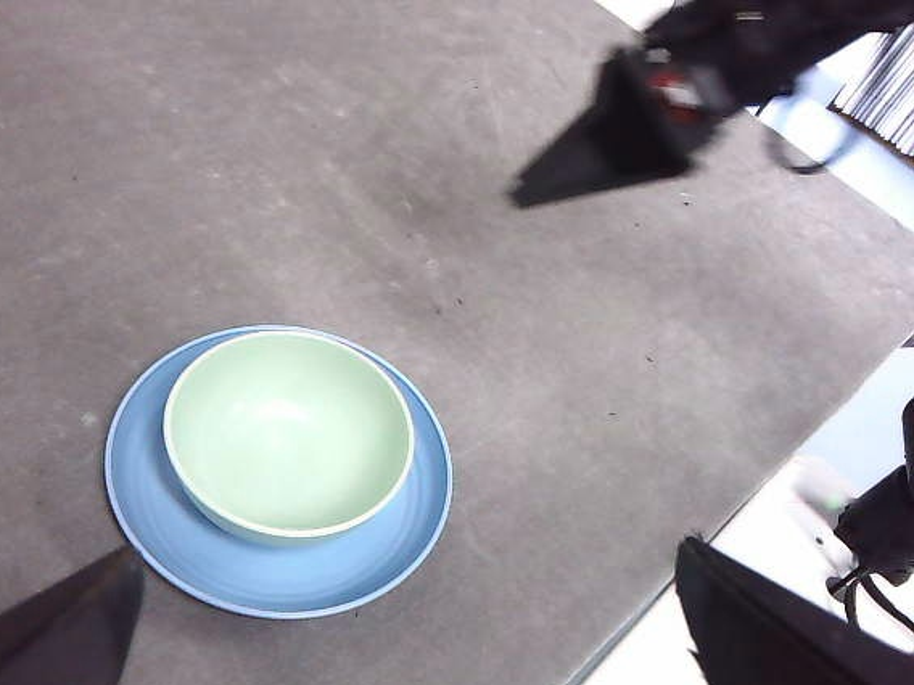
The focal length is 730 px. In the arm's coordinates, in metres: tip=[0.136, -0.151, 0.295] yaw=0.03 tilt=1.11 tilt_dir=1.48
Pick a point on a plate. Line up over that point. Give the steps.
Plate: pixel (266, 573)
Spot straight below the gripper: below the picture
Gap right in the picture ≈ -0.021 m
Gap up in the picture ≈ 0.134 m
Picture right, in the arm's axes = (cos(yaw), sin(yaw)) = (cos(0.03), sin(0.03)) = (1.000, 0.030)
Picture up, in the arm's axes = (-sin(yaw), cos(yaw)) = (-0.030, 1.000)
Move = gap right · picture right + gap up · picture up = -0.021 · (1.000, 0.030) + 0.134 · (-0.030, 1.000) = (-0.025, 0.133) m
Goal = tip + move = (0.136, -0.151) + (-0.025, 0.133) = (0.111, -0.018) m
Distance to move = √((-0.025)² + 0.133²) = 0.135 m
Lined up to begin with (within 0.02 m)? 0.135 ≥ 0.02, so no
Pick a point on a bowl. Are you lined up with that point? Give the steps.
Bowl: pixel (288, 431)
Spot straight below the gripper: below the picture
Gap right in the picture ≈ -0.020 m
Gap up in the picture ≈ 0.225 m
Picture right, in the arm's axes = (cos(yaw), sin(yaw)) = (cos(0.03), sin(0.03)) = (1.000, 0.030)
Picture up, in the arm's axes = (-sin(yaw), cos(yaw)) = (-0.030, 1.000)
Move = gap right · picture right + gap up · picture up = -0.020 · (1.000, 0.030) + 0.225 · (-0.030, 1.000) = (-0.027, 0.224) m
Goal = tip + move = (0.136, -0.151) + (-0.027, 0.224) = (0.109, 0.073) m
Distance to move = √((-0.027)² + 0.224²) = 0.226 m
Lined up (within 0.02 m)? 0.226 ≥ 0.02, so no
